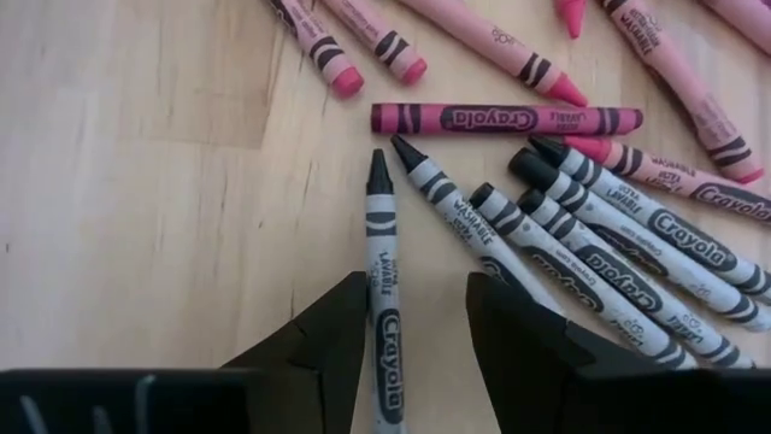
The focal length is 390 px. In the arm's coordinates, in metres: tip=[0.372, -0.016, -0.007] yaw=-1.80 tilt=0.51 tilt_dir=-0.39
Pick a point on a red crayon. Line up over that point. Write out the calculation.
Red crayon: pixel (398, 118)
Spot straight below the gripper: (422, 285)
Error right in the image ≈ -0.008 m
Error up in the image ≈ 0.045 m
Image right, in the arm's axes = (cos(yaw), sin(yaw)) = (cos(-1.80), sin(-1.80)) = (-0.227, -0.974)
Image up, in the arm's axes = (-sin(yaw), cos(yaw)) = (0.974, -0.227)
Move = error right · image right + error up · image up = -0.008 · (-0.227, -0.974) + 0.045 · (0.974, -0.227) = (0.046, -0.002) m
New position = tip + move = (0.372, -0.016) + (0.046, -0.002) = (0.418, -0.018) m
Length of the move = √(0.046² + (-0.002)²) = 0.046 m
Lined up before moving (within 0.02 m)? 0.046 ≥ 0.02, so no
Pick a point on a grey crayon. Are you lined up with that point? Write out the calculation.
Grey crayon: pixel (643, 335)
Spot straight below the gripper: (422, 285)
Error right in the image ≈ 0.060 m
Error up in the image ≈ -0.014 m
Image right, in the arm's axes = (cos(yaw), sin(yaw)) = (cos(-1.80), sin(-1.80)) = (-0.227, -0.974)
Image up, in the arm's axes = (-sin(yaw), cos(yaw)) = (0.974, -0.227)
Move = error right · image right + error up · image up = 0.060 · (-0.227, -0.974) + (-0.014) · (0.974, -0.227) = (-0.027, -0.055) m
New position = tip + move = (0.372, -0.016) + (-0.027, -0.055) = (0.345, -0.071) m
Length of the move = √((-0.027)² + (-0.055)²) = 0.061 m
Lined up (within 0.02 m)? 0.061 ≥ 0.02, so no
